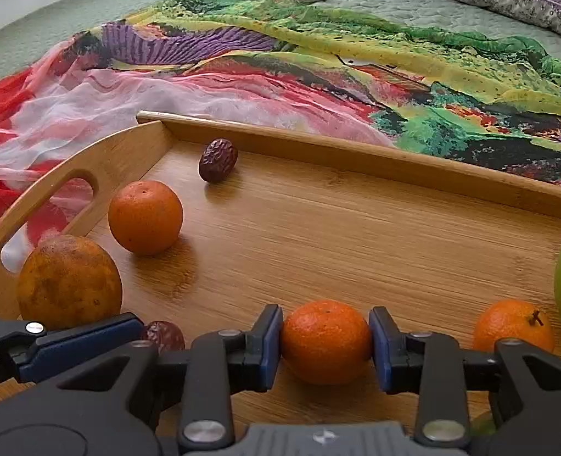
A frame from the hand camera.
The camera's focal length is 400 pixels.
(1) Assess if the stemmed orange at pixel [513, 325] is at a larger distance from the camera than the patterned cloth at pixel [331, 73].
Solution: No.
(2) Assess if the point at [62, 205] is at a larger distance from the camera than the point at [483, 228].
Solution: Yes.
(3) Assess if the wooden tray at pixel [418, 172] is at a larger distance from the camera than the point at [501, 331].
Solution: Yes.
(4) Assess if the point at [289, 210] is at a larger distance from the camera than the point at [269, 119].
Solution: No.
(5) Assess if the point at [317, 322] is at a larger distance from the camera than the point at [393, 151].
Solution: No.
(6) Report the point-to-point distance between the patterned cloth at pixel [331, 73] and the stemmed orange at pixel [513, 325].
Solution: Best guess: 11.6 inches.
